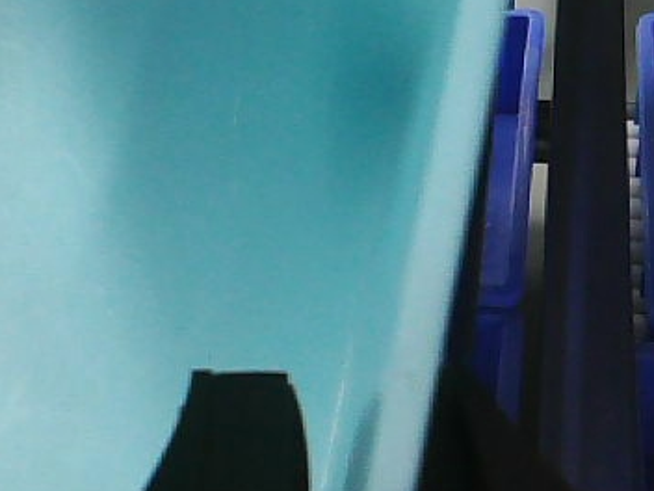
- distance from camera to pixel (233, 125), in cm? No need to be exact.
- I'd estimate 21 centimetres.
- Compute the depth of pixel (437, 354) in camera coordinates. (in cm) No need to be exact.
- 10 centimetres or so.
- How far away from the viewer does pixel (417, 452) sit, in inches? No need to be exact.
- 4 inches from the camera.
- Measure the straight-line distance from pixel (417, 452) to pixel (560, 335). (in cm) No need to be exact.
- Best guess: 30 centimetres.
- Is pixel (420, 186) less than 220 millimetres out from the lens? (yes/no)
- yes
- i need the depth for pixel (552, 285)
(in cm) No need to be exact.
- 40 centimetres from the camera.
